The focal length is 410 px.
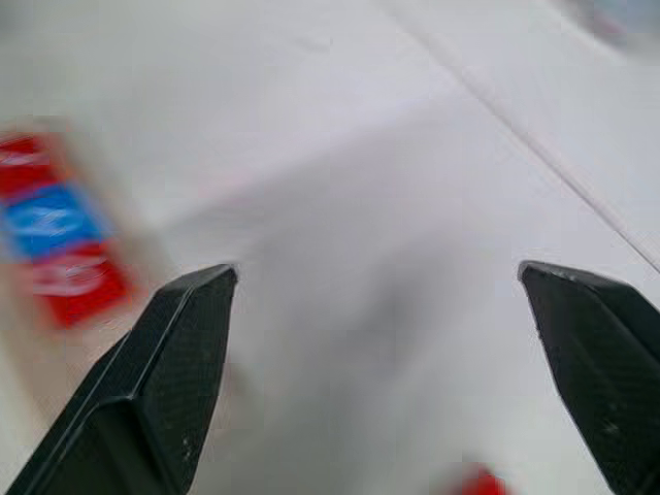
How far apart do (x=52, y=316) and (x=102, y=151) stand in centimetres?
8.6

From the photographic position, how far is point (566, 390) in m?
0.083

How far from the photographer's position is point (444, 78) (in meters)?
0.286

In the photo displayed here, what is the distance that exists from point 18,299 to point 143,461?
4.92 inches

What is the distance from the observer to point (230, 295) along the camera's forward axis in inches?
3.85

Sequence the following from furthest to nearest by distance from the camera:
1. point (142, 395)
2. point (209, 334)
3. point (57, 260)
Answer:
point (57, 260) > point (209, 334) > point (142, 395)

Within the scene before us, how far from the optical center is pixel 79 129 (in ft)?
0.654

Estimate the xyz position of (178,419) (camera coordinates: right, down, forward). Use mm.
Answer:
(-24, 29, 67)

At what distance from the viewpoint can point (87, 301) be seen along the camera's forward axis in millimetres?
155

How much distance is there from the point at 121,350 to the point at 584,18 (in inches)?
17.93

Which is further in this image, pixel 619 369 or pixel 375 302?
pixel 375 302

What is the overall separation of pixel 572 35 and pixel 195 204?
373mm

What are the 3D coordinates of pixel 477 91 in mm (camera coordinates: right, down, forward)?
(109, -110, 287)

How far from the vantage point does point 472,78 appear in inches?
11.55

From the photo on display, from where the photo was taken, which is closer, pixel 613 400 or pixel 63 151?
pixel 613 400

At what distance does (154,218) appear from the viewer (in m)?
0.187

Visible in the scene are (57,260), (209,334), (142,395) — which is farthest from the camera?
(57,260)

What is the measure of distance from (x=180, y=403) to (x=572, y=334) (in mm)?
75

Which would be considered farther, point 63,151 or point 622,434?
point 63,151

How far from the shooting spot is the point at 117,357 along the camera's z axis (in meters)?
0.063

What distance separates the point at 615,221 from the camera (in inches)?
10.11

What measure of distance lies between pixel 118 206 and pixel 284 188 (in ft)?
0.258

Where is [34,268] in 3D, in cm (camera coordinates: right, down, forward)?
(-11.2, 0.9, 15.5)
